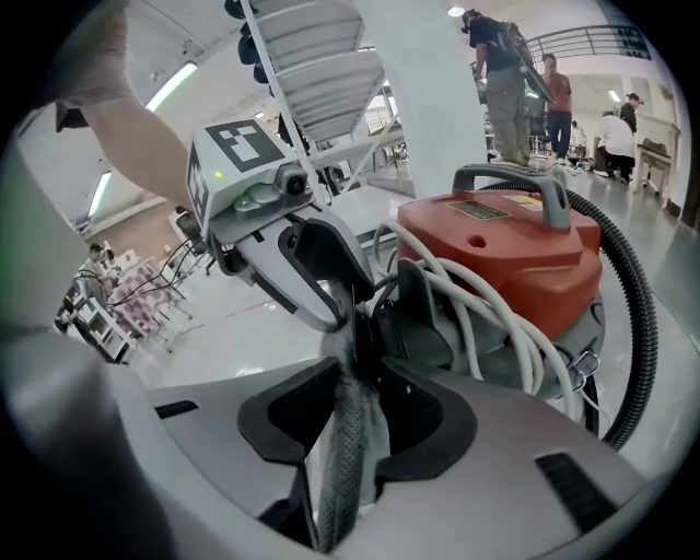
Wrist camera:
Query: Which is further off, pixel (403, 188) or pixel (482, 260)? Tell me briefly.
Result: Comparing pixel (403, 188) with pixel (482, 260), the object at greater depth is pixel (403, 188).
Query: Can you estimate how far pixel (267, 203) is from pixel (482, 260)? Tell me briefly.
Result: The direct distance between pixel (482, 260) and pixel (267, 203) works out to 15.4 cm.
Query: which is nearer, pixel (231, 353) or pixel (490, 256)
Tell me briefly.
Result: Between pixel (231, 353) and pixel (490, 256), the one that comes first in depth is pixel (490, 256).
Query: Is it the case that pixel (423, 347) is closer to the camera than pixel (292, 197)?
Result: Yes.
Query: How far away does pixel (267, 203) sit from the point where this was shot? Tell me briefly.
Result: From where the picture was taken, pixel (267, 203) is about 11.3 cm away.
